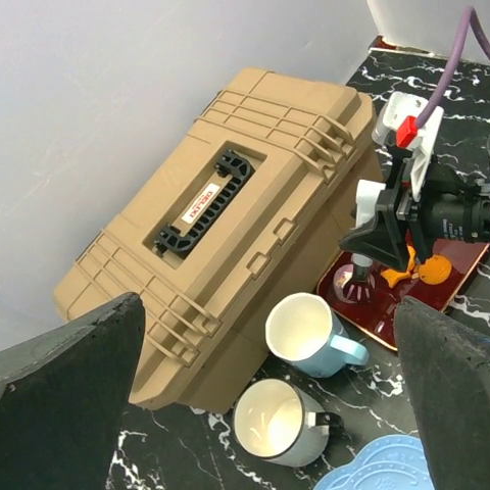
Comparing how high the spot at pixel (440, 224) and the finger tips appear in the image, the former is higher.
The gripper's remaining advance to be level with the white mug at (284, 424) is 8 centimeters.
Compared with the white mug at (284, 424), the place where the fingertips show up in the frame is higher.
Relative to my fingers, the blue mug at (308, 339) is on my right.
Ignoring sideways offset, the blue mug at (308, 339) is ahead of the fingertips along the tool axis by 16 centimeters.
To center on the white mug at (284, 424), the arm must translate right.
